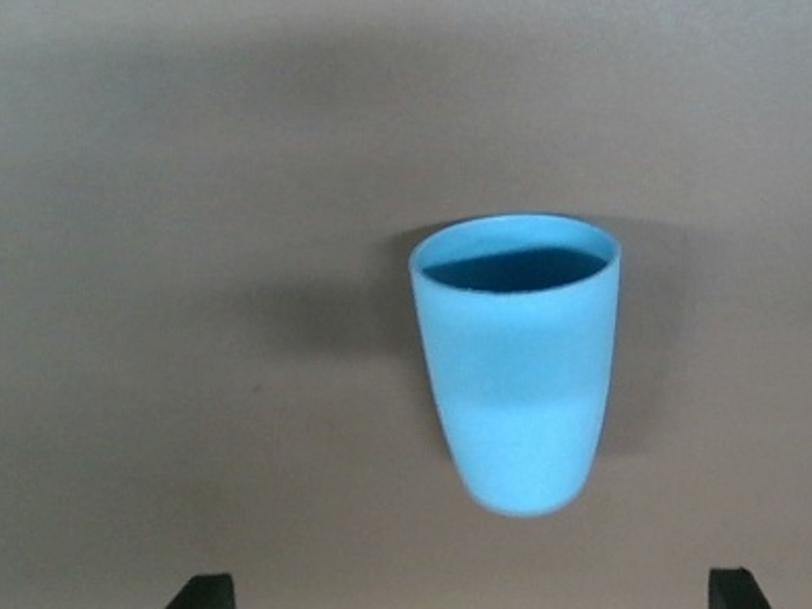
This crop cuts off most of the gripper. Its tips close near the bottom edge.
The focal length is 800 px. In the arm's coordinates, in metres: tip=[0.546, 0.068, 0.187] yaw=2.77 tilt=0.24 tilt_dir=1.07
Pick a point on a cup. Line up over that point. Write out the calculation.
Cup: pixel (514, 404)
Where the gripper would land: (502, 346)
Error right in the picture ≈ 0.004 m
Error up in the picture ≈ -0.024 m
Picture right, in the arm's axes = (cos(yaw), sin(yaw)) = (cos(2.77), sin(2.77)) = (-0.932, 0.363)
Picture up, in the arm's axes = (-sin(yaw), cos(yaw)) = (-0.363, -0.932)
Move = error right × picture right + error up × picture up = 0.004 × (-0.932, 0.363) + (-0.024) × (-0.363, -0.932) = (0.005, 0.024) m
New position = tip + move = (0.546, 0.068) + (0.005, 0.024) = (0.551, 0.092) m
Distance to move = √(0.005² + 0.024²) = 0.025 m
Lined up to begin with (within 0.02 m)? 0.025 ≥ 0.02, so no
